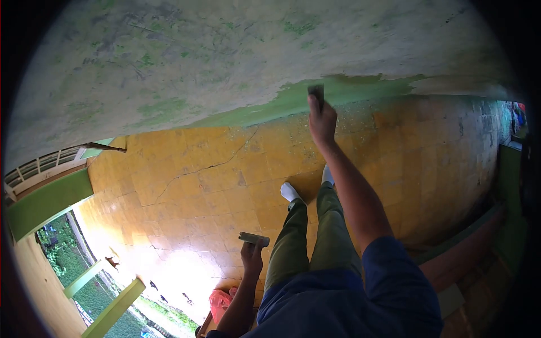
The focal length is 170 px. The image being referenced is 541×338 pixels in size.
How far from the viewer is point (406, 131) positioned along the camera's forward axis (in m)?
0.90

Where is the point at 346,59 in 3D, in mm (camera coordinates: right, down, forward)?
(142, -217, 240)

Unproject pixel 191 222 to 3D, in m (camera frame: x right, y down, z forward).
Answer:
(-0.730, 0.420, 1.479)

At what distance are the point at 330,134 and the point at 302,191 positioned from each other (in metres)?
0.84

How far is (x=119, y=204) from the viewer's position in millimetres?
1713

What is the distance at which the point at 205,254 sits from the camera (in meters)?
1.59

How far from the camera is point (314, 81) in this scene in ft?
1.18

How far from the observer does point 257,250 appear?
1.550 ft

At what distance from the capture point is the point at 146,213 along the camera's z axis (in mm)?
1592

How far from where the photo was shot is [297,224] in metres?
0.96

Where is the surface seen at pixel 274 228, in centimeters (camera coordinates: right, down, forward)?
(4.8, 40.8, 134.8)

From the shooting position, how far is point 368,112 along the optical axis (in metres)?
0.95

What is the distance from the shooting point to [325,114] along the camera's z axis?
0.36 meters

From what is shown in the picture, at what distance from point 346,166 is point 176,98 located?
1.186ft
